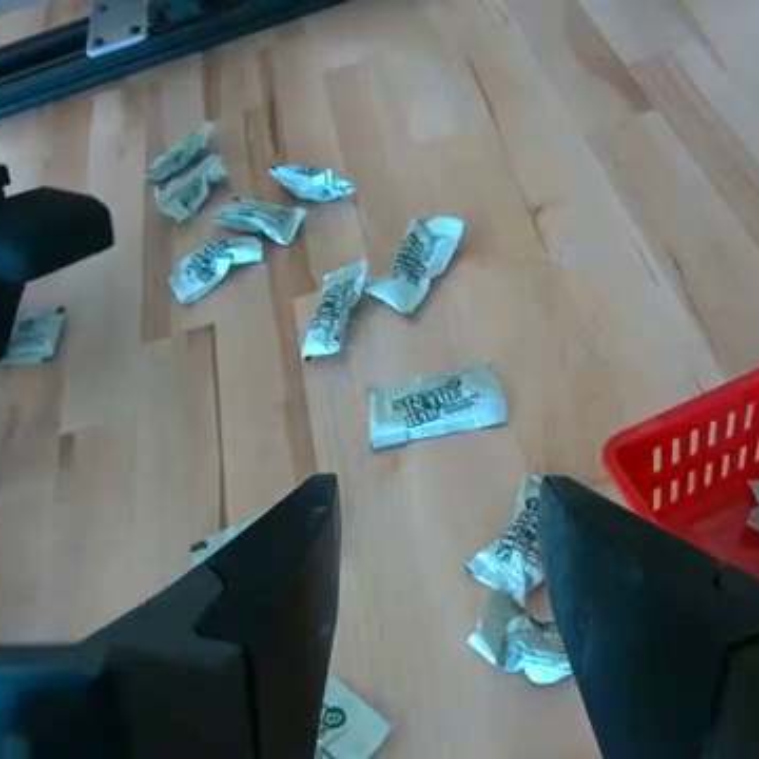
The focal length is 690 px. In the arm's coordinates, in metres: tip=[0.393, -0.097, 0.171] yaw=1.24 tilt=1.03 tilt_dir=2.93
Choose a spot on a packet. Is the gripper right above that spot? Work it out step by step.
Packet: pixel (441, 403)
Going straight down, the gripper lands at: (502, 726)
Error right in the image ~ -0.012 m
Error up in the image ~ 0.128 m
Image right, in the arm's axes = (cos(yaw), sin(yaw)) = (cos(1.24), sin(1.24)) = (0.325, 0.946)
Image up, in the arm's axes = (-sin(yaw), cos(yaw)) = (-0.946, 0.325)
Move = error right * image right + error up * image up = -0.012 * (0.325, 0.946) + 0.128 * (-0.946, 0.325) = (-0.125, 0.030) m
New position = tip + move = (0.393, -0.097) + (-0.125, 0.030) = (0.268, -0.067) m
Length of the move = sqrt((-0.125)**2 + 0.030**2) = 0.129 m
Lined up (within 0.02 m)? 0.129 >= 0.02, so no
